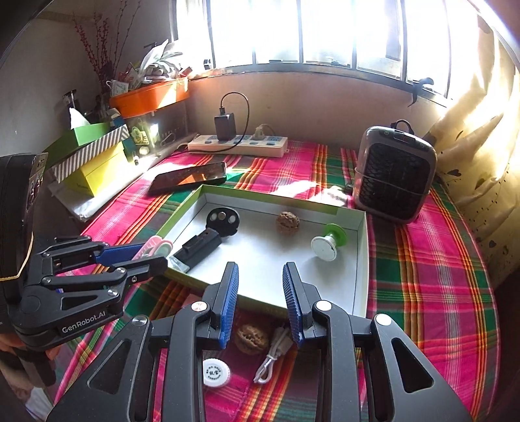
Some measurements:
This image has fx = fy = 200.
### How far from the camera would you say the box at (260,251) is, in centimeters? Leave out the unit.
24.4

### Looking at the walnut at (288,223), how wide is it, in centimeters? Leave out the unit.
3.0

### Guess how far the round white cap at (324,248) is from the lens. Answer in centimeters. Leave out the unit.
21.4

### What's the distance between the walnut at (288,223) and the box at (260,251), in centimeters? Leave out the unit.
4.8

